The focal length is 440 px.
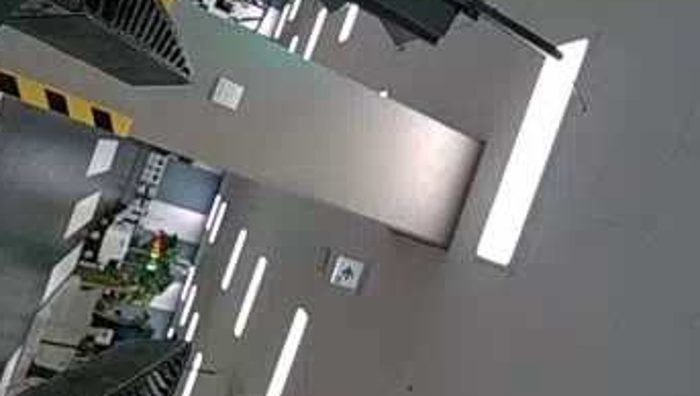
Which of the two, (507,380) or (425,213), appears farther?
(425,213)

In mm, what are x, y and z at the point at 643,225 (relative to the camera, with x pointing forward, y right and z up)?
(1685, 1141, -107)

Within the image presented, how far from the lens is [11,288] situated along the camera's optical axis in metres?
4.361

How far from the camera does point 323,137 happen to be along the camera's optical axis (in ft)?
7.890

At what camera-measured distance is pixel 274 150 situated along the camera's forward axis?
231.5 cm

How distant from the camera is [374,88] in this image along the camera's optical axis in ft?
16.049

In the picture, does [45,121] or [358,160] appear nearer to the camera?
[358,160]

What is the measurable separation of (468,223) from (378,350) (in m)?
1.145

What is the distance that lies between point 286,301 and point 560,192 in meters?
3.838

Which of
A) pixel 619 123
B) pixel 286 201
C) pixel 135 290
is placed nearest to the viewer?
pixel 619 123

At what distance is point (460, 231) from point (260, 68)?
1.487 meters

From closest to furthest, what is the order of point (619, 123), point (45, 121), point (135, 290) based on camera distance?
point (619, 123)
point (45, 121)
point (135, 290)

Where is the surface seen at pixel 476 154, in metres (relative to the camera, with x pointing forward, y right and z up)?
(2.756, 0.789, 0.273)

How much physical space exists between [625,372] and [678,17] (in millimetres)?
1500

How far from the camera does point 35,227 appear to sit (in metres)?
4.482

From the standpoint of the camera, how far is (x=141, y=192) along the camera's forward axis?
1041.6 centimetres

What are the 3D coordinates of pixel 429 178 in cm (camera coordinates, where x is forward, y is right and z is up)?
(265.2, 47.6, 11.5)

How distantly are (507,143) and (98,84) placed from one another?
7.028 feet

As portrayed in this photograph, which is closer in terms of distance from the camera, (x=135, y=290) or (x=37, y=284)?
(x=37, y=284)

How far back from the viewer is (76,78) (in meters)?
1.983

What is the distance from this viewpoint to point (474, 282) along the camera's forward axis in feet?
7.976

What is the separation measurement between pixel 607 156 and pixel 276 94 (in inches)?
63.01

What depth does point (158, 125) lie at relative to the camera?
211.5 cm
